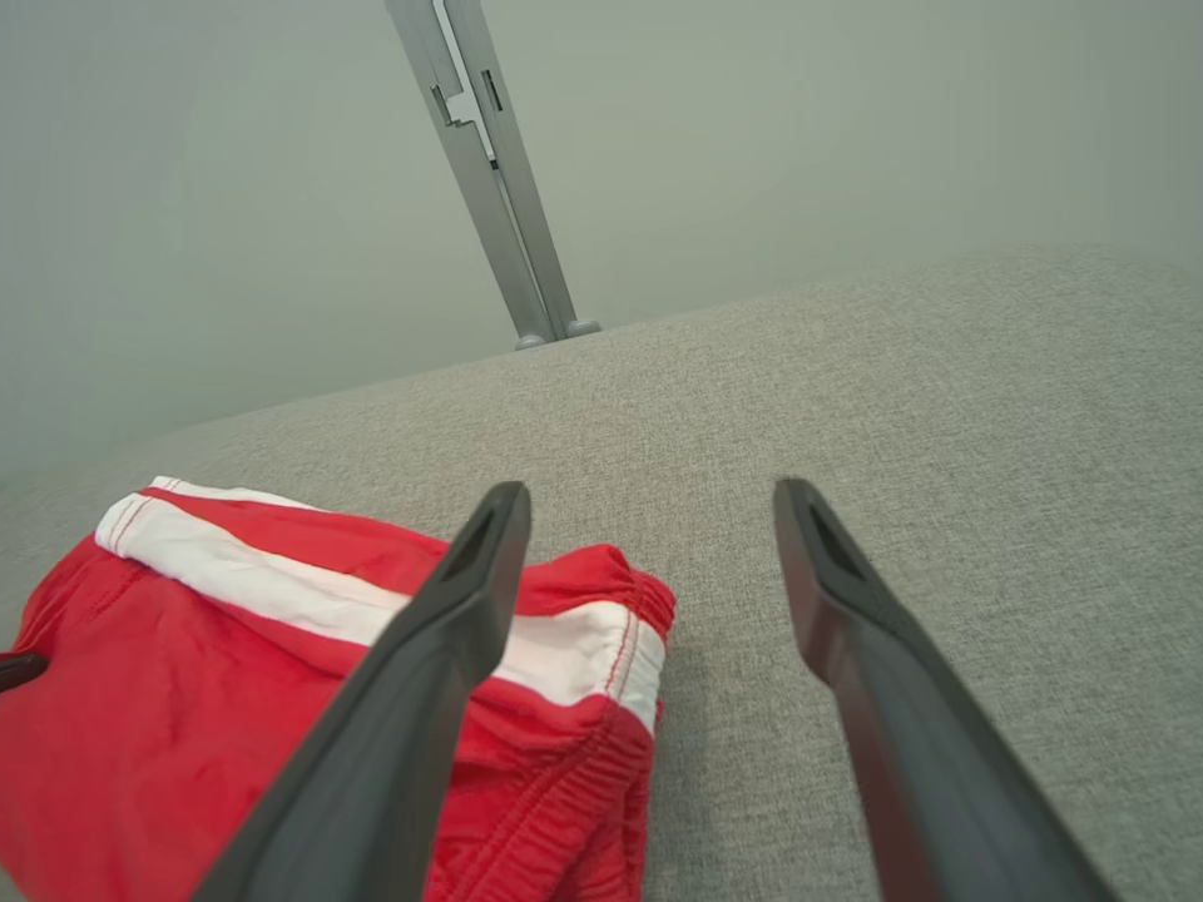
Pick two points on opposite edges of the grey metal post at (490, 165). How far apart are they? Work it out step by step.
Physical size ≈ 6.9 cm
Endpoints: (456, 179), (524, 153)
Size in the image = sqrt((524 - 456)^2 + (179 - 153)^2) = 73 px
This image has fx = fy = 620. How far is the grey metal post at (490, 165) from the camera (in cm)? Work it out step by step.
Depth = focal length * physical size / size in the image = 620 * 6.9 / 73 = 58.6 cm
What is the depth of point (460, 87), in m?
0.538
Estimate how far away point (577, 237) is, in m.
0.625
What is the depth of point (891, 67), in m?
0.552
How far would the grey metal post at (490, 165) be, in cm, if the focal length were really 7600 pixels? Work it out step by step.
Depth = focal length * physical size / size in the image = 7600 * 6.9 / 73 = 718.4 cm
